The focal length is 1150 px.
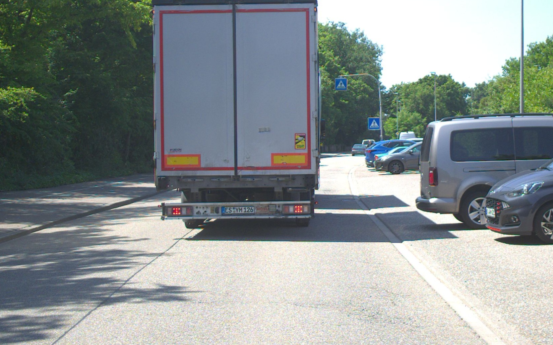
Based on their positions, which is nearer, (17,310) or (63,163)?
(17,310)

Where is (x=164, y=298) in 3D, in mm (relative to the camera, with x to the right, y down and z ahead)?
(-1081, 1217, 11117)

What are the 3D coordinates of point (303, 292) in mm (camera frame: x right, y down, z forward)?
(264, 1194, 11443)

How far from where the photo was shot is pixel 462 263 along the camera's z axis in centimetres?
1403

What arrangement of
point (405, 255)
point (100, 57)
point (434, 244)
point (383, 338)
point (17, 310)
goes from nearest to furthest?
point (383, 338)
point (17, 310)
point (405, 255)
point (434, 244)
point (100, 57)

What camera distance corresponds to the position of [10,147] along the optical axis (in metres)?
39.4

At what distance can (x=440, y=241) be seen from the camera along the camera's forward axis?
17.1 metres

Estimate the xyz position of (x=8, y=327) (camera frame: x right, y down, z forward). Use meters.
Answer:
(-2.24, 1.28, 9.59)

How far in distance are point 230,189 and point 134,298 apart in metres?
8.36

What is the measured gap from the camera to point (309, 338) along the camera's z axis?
8.93m

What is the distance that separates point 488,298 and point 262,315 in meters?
2.40

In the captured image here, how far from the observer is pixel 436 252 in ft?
51.1

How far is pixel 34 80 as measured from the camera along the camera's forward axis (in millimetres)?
39669

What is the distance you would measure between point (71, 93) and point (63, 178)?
846 centimetres

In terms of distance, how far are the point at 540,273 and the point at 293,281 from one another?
9.04ft

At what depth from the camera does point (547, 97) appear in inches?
1978

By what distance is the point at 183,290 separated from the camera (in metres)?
11.7

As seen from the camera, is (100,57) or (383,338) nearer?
(383,338)

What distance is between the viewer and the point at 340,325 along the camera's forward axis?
376 inches

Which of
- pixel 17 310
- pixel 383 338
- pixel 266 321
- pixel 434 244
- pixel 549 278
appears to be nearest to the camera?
pixel 383 338

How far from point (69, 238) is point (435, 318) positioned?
10.5 m

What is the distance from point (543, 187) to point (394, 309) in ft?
18.6

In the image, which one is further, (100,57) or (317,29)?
(100,57)
